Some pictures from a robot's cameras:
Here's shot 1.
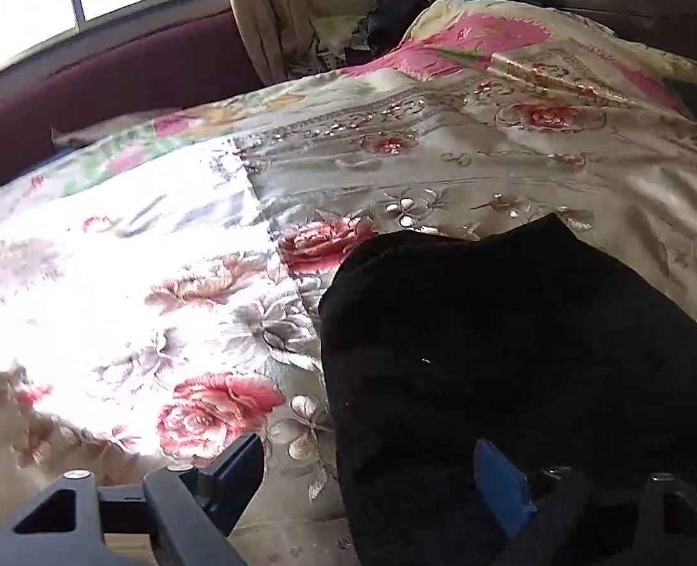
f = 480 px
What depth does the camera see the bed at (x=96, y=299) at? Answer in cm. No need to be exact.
39 cm
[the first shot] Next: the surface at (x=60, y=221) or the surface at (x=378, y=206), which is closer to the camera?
the surface at (x=378, y=206)
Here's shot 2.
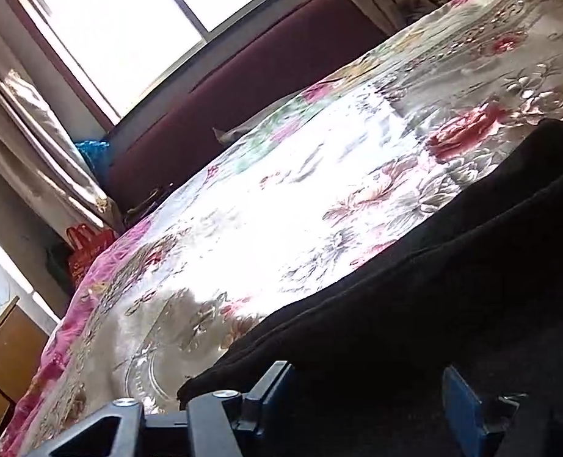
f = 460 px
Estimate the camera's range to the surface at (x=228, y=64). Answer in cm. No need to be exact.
214 cm
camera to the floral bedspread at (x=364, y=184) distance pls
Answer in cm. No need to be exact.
46 cm
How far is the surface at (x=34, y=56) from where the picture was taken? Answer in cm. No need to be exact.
219 cm
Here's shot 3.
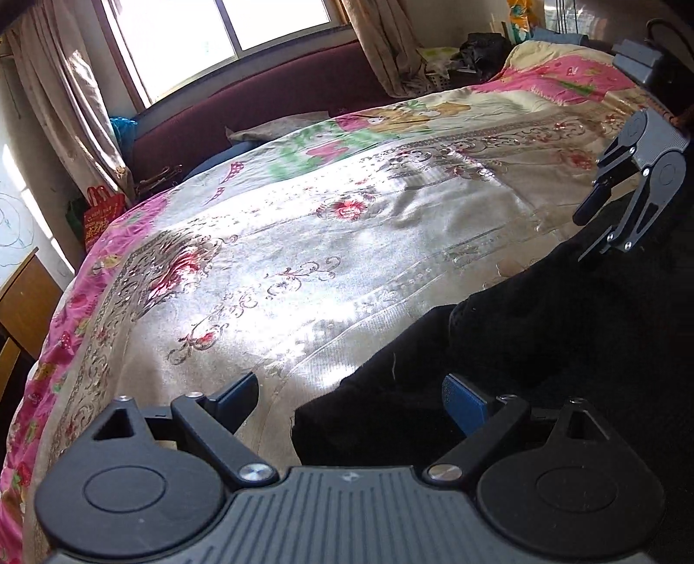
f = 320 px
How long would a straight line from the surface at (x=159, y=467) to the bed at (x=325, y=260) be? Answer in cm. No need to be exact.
31 cm
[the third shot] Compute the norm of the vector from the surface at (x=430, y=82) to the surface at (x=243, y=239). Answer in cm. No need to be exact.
176 cm
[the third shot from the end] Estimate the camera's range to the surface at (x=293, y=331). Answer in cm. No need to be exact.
31 cm
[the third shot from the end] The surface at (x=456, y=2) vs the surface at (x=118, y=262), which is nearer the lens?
the surface at (x=118, y=262)
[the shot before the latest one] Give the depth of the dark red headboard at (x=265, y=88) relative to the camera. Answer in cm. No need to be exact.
215 cm
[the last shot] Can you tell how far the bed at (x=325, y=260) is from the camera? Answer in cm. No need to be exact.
35 cm
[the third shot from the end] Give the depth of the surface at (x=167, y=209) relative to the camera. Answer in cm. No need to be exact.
55 cm
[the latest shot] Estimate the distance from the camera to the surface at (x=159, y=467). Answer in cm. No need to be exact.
5 cm
